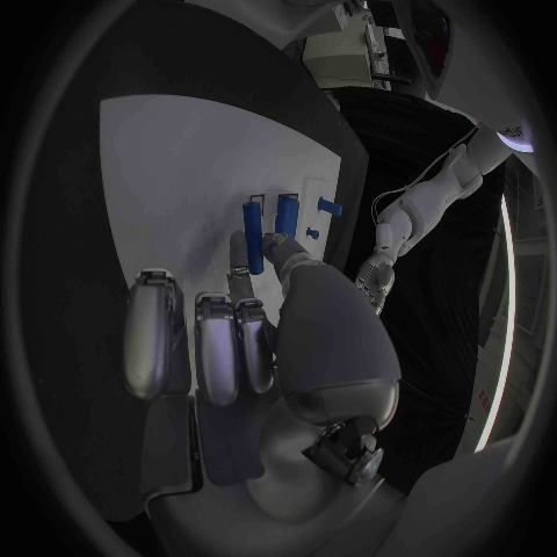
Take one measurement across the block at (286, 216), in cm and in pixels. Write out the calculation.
Real size ≈ 2.5 cm
Edges: (277, 215), (298, 218)
Size in pixels = sqrt((298 - 277)^2 + (218 - 215)^2) = 21 px
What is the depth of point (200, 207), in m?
0.118
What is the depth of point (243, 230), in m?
0.164
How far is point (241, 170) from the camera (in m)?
0.136
